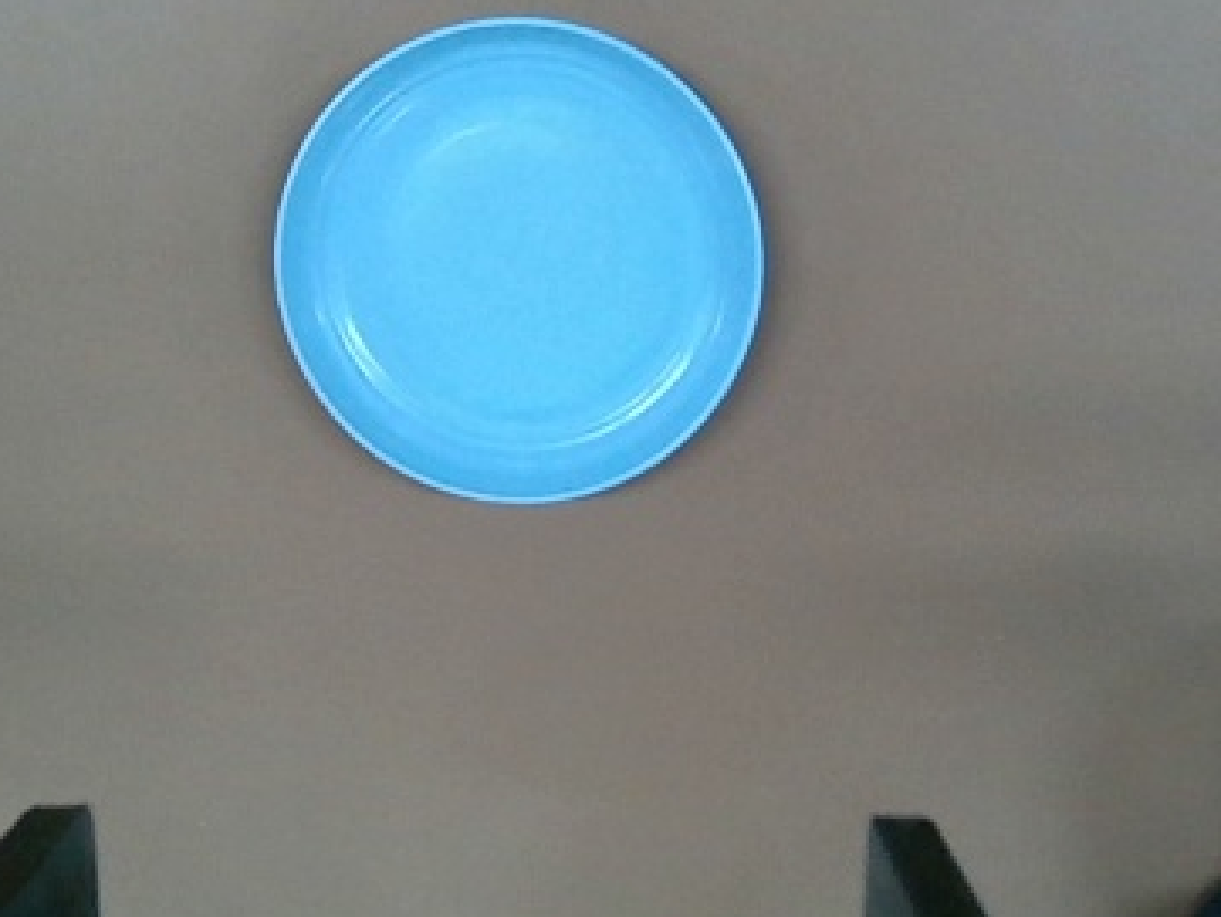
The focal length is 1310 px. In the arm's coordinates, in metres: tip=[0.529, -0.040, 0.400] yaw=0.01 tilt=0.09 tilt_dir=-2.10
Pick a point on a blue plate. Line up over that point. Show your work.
Blue plate: pixel (515, 262)
Where the gripper would land: (586, 334)
Offset right in the picture ~ -0.030 m
Offset up in the picture ~ 0.030 m
Picture right, in the arm's axes = (cos(yaw), sin(yaw)) = (cos(0.01), sin(0.01)) = (1.000, 0.010)
Picture up, in the arm's axes = (-sin(yaw), cos(yaw)) = (-0.010, 1.000)
Move = offset right * picture right + offset up * picture up = -0.030 * (1.000, 0.010) + 0.030 * (-0.010, 1.000) = (-0.030, 0.030) m
Target = tip + move = (0.529, -0.040) + (-0.030, 0.030) = (0.499, -0.010) m
Distance to move = sqrt((-0.030)**2 + 0.030**2) = 0.042 m
Lined up before moving (within 0.02 m)? 0.042 >= 0.02, so no
